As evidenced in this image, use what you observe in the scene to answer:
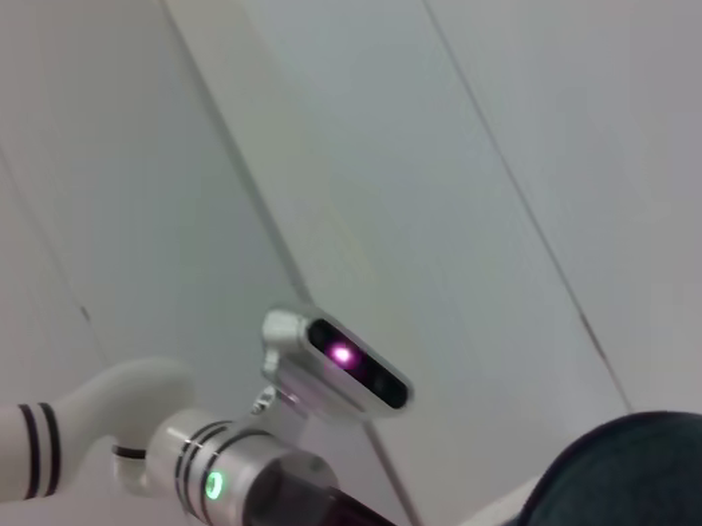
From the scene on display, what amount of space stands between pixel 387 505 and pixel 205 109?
0.845 meters

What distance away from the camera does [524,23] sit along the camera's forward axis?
2.153ft

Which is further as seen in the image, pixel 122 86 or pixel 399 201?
pixel 122 86

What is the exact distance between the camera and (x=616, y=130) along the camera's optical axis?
625mm

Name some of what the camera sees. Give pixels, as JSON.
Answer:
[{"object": "bag", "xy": [646, 505]}]

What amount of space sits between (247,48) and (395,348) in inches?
19.34

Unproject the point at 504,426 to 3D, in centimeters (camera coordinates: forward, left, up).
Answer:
(100.2, -18.8, -20.1)

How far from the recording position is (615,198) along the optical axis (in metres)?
0.659

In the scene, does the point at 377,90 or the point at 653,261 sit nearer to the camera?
the point at 653,261

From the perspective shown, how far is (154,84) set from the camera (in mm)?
1548

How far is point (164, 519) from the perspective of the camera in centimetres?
151.5

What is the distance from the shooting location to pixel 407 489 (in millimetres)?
1545

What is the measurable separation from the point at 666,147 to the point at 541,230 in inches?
7.13

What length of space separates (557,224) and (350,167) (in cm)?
36.7

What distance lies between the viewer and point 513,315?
34.17 inches

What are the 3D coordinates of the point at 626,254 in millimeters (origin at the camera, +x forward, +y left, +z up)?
(679, -227, 7)

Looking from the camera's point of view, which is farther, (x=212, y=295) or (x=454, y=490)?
(x=212, y=295)

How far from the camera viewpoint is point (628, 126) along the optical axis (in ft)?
2.015
